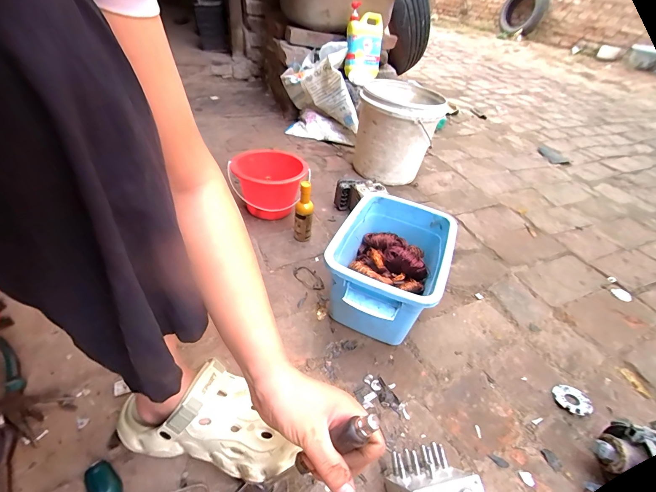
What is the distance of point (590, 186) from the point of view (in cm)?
118.2

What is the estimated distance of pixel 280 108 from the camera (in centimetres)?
137.9

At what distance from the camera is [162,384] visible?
0.976ft

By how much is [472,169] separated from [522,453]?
1.010m

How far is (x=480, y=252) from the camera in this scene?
826mm

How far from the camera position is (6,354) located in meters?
0.475

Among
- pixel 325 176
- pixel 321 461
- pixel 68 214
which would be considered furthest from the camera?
pixel 325 176

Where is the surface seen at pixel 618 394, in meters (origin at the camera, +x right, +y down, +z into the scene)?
(0.502, 0.256, 0.547)

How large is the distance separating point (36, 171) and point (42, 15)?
0.078 meters

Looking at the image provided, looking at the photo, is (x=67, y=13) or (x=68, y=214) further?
(x=68, y=214)

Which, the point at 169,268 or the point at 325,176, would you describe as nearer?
the point at 169,268

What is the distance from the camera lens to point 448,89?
212.8cm

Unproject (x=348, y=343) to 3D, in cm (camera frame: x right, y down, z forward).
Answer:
(3.8, 18.0, 58.5)

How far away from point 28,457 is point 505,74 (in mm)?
2990

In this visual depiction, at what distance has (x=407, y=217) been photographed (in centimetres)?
68.3

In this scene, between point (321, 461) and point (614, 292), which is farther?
point (614, 292)

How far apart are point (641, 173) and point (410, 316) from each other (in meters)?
1.373

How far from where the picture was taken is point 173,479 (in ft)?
1.338

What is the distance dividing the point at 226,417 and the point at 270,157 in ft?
2.126

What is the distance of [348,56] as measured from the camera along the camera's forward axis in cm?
119.8

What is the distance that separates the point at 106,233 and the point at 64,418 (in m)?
0.421

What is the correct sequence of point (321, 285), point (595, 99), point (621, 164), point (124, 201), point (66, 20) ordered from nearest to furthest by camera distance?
point (66, 20) < point (124, 201) < point (321, 285) < point (621, 164) < point (595, 99)

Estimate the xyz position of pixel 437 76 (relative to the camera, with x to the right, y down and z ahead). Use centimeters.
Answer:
(80.1, -124.1, 230.7)
